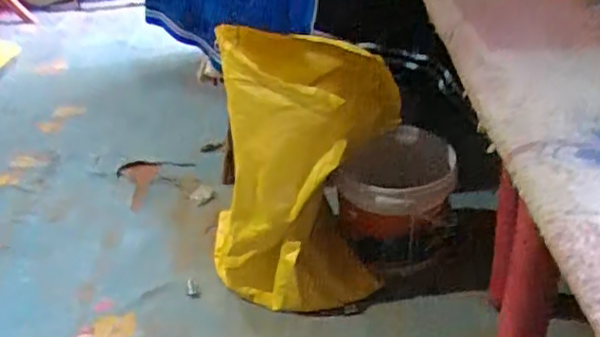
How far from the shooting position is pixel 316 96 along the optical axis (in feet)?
2.905

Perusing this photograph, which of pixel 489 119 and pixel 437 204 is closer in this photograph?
pixel 489 119

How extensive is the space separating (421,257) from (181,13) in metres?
0.585

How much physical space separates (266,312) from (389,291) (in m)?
0.212

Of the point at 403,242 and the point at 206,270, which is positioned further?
the point at 206,270

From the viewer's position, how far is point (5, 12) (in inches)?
83.28

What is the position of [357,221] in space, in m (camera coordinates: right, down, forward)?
(0.090, 0.082, 0.987)

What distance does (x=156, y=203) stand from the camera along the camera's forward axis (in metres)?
1.317

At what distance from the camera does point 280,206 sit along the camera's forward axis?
0.923 m

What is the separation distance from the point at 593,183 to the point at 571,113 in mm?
103

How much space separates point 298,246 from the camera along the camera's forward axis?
0.960 metres

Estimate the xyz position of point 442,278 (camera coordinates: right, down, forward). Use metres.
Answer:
(0.236, 0.182, 1.043)

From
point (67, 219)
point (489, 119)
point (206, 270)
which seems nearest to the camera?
point (489, 119)

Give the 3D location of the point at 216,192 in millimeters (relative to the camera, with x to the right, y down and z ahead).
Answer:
(-172, 49, 1292)

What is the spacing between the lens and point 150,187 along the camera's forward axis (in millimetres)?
1334

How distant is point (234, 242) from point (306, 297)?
147 mm

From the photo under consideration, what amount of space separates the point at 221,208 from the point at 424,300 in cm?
46.1

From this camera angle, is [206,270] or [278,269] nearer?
[278,269]

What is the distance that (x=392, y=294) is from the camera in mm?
1071

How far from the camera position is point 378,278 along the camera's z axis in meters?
1.057

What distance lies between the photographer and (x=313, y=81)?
35.65 inches

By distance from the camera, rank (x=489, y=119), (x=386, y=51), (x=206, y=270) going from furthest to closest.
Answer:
1. (x=206, y=270)
2. (x=386, y=51)
3. (x=489, y=119)

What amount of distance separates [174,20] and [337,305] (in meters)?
0.588
